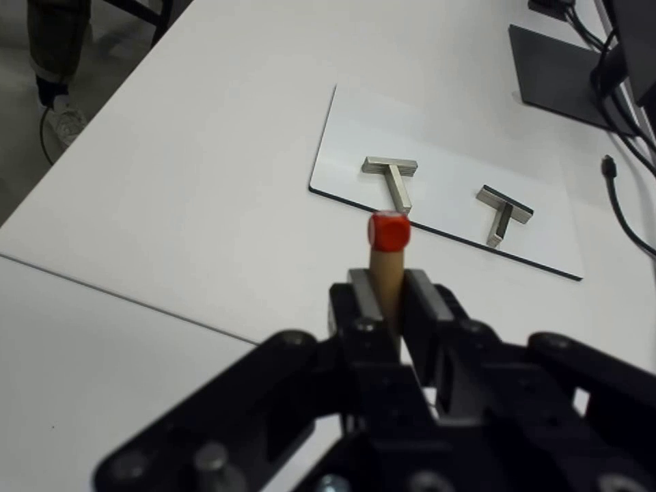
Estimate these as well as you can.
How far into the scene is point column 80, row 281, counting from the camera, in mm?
363

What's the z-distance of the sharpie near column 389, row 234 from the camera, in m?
0.161

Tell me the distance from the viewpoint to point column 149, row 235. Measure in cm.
40.3

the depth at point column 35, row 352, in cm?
33.0

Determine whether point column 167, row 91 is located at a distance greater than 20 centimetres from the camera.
Yes.

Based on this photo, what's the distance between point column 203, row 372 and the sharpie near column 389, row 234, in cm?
24.2

